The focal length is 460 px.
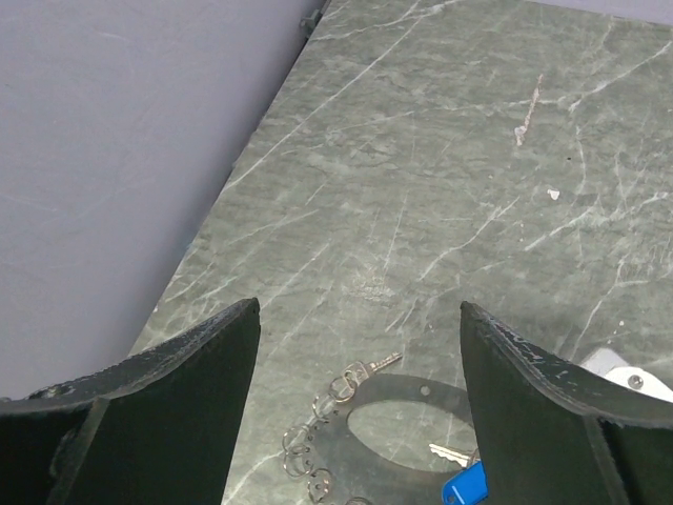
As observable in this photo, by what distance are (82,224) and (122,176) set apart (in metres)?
0.052

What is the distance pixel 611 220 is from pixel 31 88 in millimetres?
472

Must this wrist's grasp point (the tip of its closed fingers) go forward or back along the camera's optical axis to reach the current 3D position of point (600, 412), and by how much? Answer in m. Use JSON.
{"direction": "back", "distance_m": 0.091}

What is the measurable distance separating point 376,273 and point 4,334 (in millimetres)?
287

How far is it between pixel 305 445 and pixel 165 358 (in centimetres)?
30.0

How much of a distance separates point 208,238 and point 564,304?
13.43 inches

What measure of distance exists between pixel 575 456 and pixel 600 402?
1.1cm

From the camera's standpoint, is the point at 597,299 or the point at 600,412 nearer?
the point at 600,412

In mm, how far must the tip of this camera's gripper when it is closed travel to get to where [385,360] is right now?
251

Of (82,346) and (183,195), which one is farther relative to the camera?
(183,195)

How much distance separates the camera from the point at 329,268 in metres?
0.430

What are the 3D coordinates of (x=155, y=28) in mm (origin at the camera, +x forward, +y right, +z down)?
(387, -148, -184)

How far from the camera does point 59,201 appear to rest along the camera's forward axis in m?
0.351

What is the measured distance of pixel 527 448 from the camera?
80 mm

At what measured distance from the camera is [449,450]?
1.135 feet

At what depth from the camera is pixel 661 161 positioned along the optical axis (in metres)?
0.423

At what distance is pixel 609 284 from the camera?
381 millimetres

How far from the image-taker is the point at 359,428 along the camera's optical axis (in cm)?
36.6

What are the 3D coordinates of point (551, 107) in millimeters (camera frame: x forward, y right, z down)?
(469, 232, -156)

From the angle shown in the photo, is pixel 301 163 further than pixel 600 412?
Yes

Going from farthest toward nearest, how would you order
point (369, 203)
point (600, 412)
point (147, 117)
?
point (369, 203) > point (147, 117) > point (600, 412)

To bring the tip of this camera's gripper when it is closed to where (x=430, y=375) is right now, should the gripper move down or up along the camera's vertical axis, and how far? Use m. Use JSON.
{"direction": "down", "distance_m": 0.084}

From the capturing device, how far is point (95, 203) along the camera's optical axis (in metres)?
0.381

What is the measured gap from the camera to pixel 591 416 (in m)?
0.057

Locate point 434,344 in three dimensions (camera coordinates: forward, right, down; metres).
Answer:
(0.384, 0.085, 0.079)

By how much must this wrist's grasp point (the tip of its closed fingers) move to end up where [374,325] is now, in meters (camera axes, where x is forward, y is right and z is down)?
(0.251, 0.027, 0.046)

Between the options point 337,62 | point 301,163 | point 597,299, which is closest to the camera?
point 597,299
